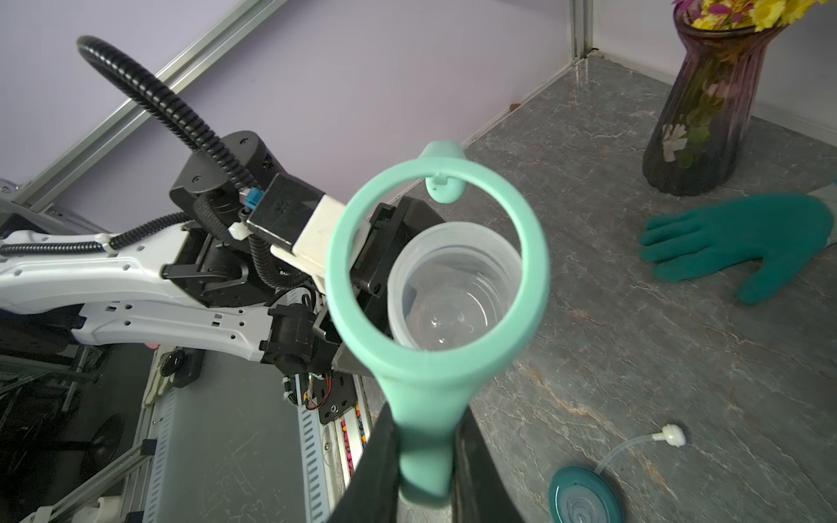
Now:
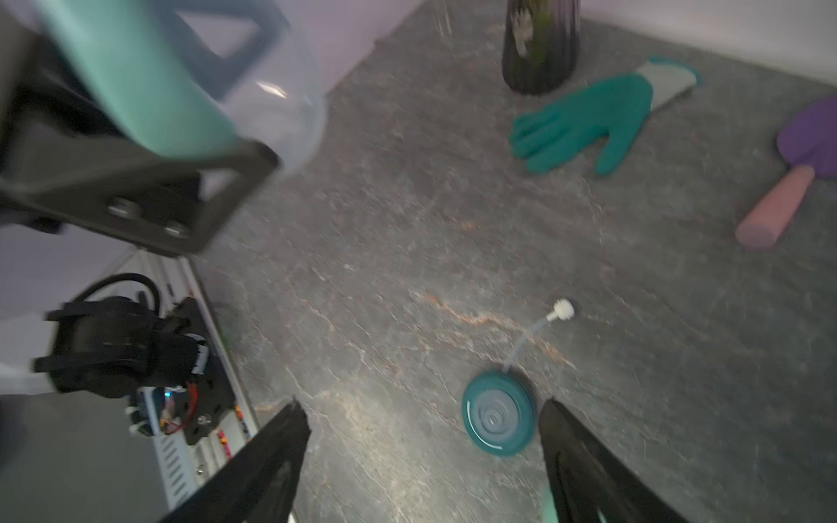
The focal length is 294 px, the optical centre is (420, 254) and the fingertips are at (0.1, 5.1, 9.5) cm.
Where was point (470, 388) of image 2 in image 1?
[561, 474]
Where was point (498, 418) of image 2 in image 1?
[587, 519]
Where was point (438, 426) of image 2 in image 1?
[523, 495]
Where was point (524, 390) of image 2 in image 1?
[616, 500]
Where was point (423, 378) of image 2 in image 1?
[515, 445]
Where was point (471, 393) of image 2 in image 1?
[562, 481]
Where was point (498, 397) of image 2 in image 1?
[588, 496]
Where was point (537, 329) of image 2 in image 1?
[639, 443]
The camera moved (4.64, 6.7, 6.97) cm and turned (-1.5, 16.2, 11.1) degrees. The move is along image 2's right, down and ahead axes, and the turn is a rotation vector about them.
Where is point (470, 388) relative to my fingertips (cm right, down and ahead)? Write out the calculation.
Match in image 1: (561, 474)
Lens distortion: small, but non-square pixels can throw off triangulation
Depth by eye: about 28.5 cm
Right of the camera: about 4.9 cm
Down from the camera: about 12.1 cm
Offset = (right, down, depth) - fingertips = (4.9, 12.1, 28.5) - (0.1, 5.1, 9.5) = (4.8, 7.0, 19.0) cm
Between the fingers? no
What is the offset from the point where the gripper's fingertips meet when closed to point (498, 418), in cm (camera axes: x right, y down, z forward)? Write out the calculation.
Match in image 1: (587, 519)
Lens distortion: small, but non-square pixels can throw off triangulation
Depth by eye: about 26.6 cm
Right of the camera: about 7.1 cm
Down from the camera: about 13.9 cm
Offset = (right, down, depth) - fingertips = (7.1, 13.9, 26.6) - (0.1, 5.1, 9.5) = (7.0, 8.8, 17.1) cm
Between the fingers? no
